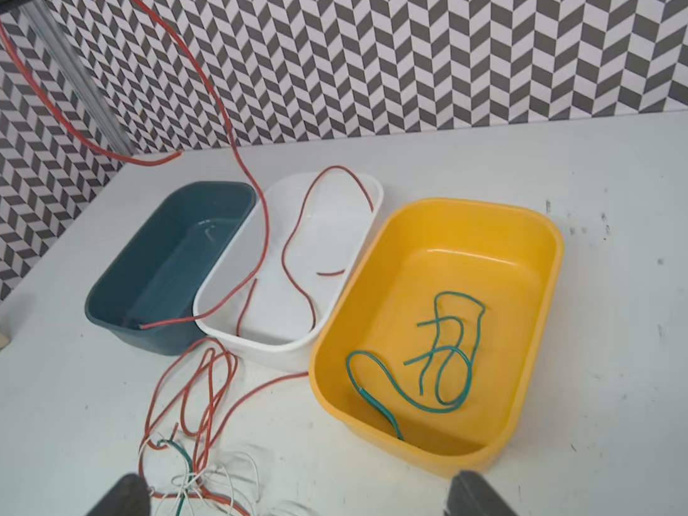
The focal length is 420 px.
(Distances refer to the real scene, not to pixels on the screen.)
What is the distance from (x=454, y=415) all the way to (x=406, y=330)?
9.0cm

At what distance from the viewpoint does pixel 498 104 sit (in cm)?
62.6

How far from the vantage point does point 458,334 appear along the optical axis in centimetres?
42.7

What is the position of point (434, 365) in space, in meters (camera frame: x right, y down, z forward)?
(0.080, 0.094, 0.412)

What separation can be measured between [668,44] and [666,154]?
4.54 inches

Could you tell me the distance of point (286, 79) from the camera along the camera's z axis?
0.695m

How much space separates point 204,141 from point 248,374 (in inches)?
21.09

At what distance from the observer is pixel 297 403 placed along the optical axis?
1.402 ft

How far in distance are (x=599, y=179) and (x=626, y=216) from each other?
0.069 m

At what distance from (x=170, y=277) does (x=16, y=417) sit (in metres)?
0.270

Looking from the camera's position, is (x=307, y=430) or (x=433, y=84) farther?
(x=433, y=84)

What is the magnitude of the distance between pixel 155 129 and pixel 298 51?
38.8 centimetres

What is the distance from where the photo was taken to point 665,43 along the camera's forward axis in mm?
523

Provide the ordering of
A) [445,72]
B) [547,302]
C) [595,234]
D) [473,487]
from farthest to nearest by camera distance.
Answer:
[445,72] → [595,234] → [547,302] → [473,487]

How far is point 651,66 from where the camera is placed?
54.2cm

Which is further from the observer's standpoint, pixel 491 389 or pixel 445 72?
pixel 445 72

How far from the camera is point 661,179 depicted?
49.3cm

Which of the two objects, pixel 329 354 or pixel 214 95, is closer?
pixel 329 354

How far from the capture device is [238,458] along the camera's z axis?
407 millimetres

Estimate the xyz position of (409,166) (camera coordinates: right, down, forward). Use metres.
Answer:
(0.092, -0.125, 0.639)

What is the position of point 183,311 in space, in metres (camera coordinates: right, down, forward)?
(-0.210, 0.067, 0.529)

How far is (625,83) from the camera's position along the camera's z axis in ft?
1.843

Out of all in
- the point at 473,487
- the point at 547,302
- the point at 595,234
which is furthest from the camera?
the point at 595,234
